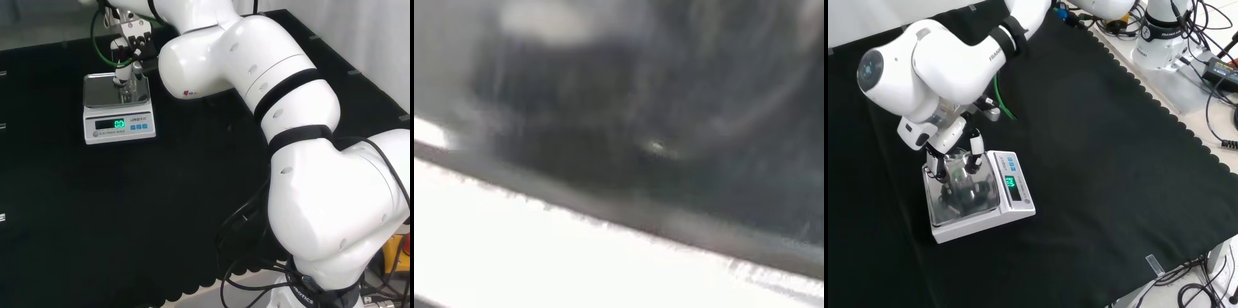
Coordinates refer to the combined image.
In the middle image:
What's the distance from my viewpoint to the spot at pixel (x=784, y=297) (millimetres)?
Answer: 152 millimetres
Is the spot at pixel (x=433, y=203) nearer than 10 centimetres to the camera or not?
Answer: no
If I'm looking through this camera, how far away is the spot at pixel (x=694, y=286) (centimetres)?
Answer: 15.4 centimetres
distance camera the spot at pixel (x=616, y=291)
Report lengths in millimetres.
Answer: 156 millimetres
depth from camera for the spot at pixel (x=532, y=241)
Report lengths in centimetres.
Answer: 16.0 centimetres
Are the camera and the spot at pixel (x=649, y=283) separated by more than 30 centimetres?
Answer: no
